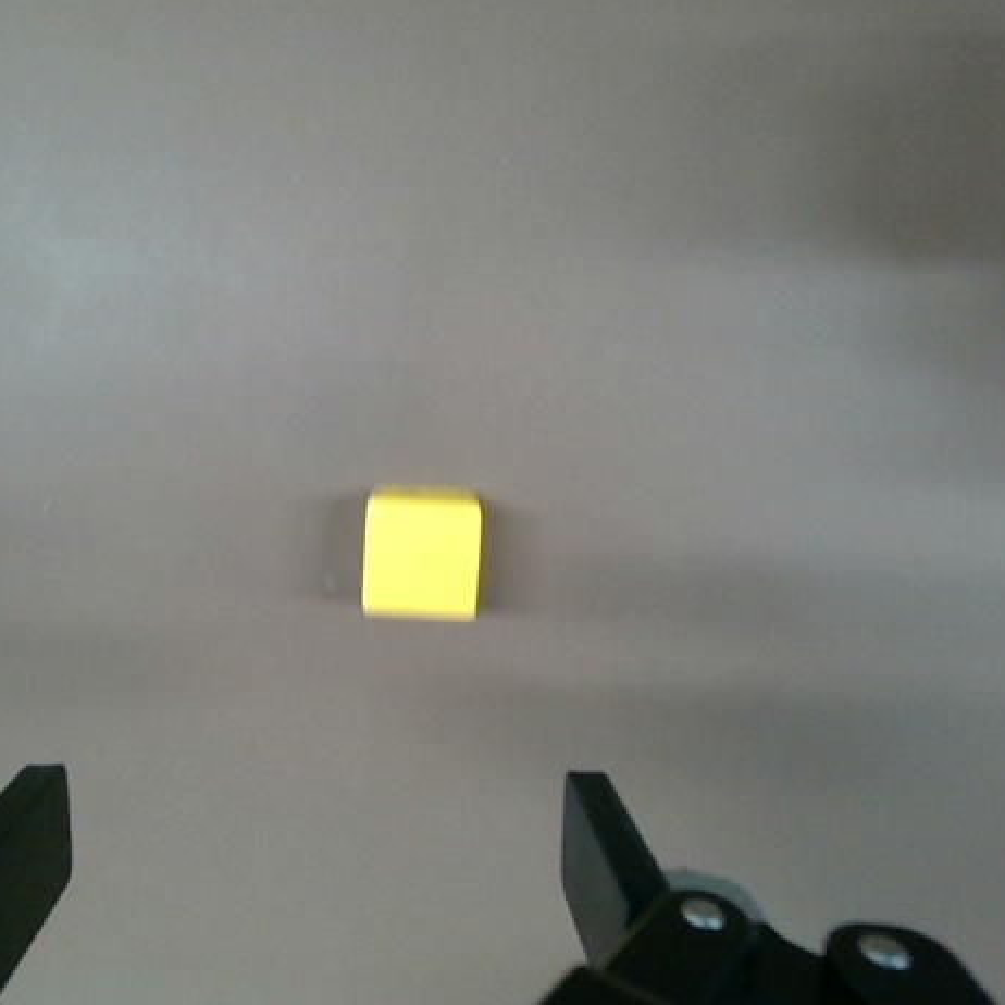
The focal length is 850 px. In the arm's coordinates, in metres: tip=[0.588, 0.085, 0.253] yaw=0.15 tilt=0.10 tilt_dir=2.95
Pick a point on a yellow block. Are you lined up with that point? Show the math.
Yellow block: at (420, 531)
Where the gripper would land: (391, 588)
Gap right in the image ≈ 0.012 m
Gap up in the image ≈ 0.024 m
Image right, in the arm's axes = (cos(yaw), sin(yaw)) = (cos(0.15), sin(0.15)) = (0.989, 0.149)
Image up, in the arm's axes = (-sin(yaw), cos(yaw)) = (-0.149, 0.989)
Move = gap right × image right + gap up × image up = 0.012 × (0.989, 0.149) + 0.024 × (-0.149, 0.989) = (0.008, 0.026) m
Target = tip + move = (0.588, 0.085) + (0.008, 0.026) = (0.596, 0.111) m
Length of the move = √(0.008² + 0.026²) = 0.027 m
Lined up (within 0.02 m)? 0.027 ≥ 0.02, so no
